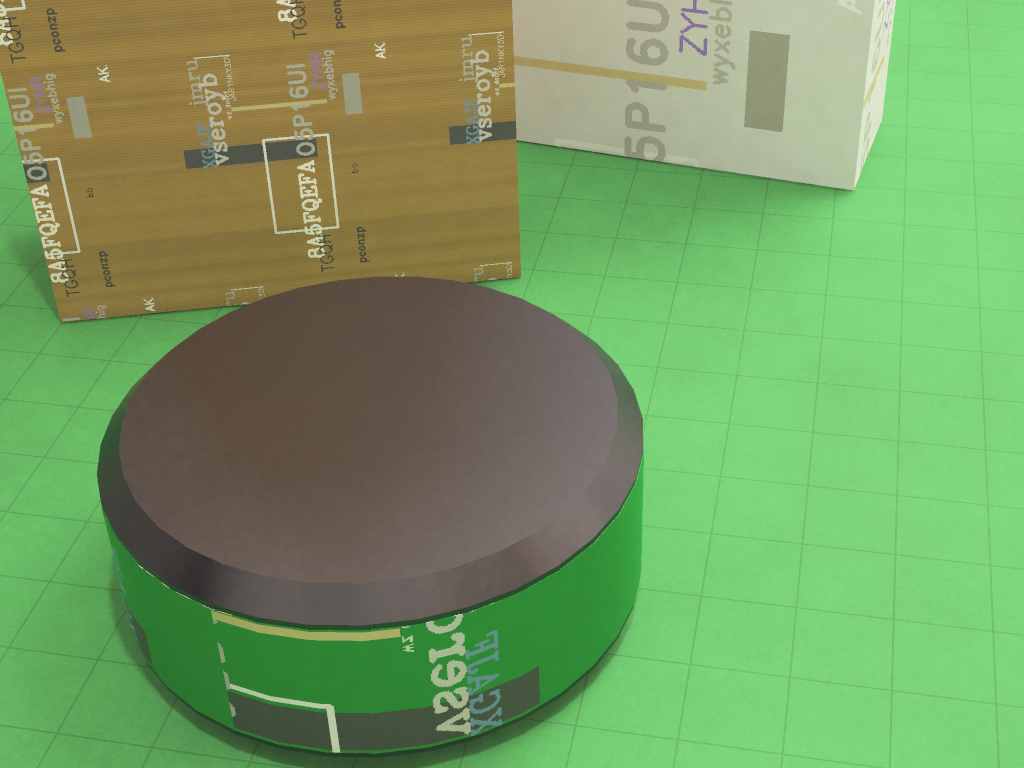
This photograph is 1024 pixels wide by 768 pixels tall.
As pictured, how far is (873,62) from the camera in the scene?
1.171 ft

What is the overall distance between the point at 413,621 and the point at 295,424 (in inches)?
1.72

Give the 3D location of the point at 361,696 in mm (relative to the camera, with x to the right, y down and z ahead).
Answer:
(-21, 44, 227)

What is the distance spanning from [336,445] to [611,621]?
5.0 cm

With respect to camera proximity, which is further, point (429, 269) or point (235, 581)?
point (429, 269)

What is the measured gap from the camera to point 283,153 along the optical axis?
31.8 centimetres

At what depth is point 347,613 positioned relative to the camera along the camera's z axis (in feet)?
0.717

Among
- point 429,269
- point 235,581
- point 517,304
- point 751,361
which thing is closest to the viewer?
point 235,581

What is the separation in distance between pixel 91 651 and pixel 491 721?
6.9cm

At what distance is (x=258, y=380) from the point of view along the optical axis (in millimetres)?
257

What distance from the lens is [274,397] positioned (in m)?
0.253

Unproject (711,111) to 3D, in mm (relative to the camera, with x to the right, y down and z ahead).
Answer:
(46, -62, 368)

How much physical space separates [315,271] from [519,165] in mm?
70

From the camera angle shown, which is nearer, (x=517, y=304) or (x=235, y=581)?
(x=235, y=581)

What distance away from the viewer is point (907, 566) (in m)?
0.269

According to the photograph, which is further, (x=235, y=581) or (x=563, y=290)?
(x=563, y=290)

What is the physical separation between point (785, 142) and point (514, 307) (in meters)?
0.120

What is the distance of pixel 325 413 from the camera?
0.819 ft

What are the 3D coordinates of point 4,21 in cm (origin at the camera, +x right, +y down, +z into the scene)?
(-9.3, -6.6, 29.4)

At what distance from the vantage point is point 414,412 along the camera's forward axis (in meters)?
0.249

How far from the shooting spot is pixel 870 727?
0.241m

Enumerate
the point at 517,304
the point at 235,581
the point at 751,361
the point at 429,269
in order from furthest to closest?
the point at 429,269, the point at 751,361, the point at 517,304, the point at 235,581

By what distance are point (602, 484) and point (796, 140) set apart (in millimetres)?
155
